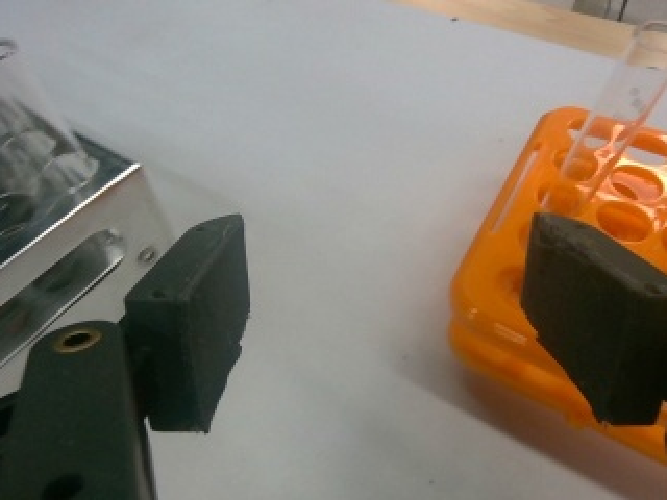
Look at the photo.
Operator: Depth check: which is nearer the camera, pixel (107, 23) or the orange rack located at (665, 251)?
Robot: The orange rack located at (665, 251)
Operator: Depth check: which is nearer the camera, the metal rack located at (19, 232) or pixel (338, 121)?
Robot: The metal rack located at (19, 232)
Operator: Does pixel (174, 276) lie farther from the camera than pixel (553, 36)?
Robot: No
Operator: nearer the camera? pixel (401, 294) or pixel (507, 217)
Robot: Pixel (507, 217)
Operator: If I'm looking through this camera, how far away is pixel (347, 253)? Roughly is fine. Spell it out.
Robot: Two hundred sixteen millimetres
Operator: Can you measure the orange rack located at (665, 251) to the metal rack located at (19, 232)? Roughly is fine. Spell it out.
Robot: Two hundred nine millimetres
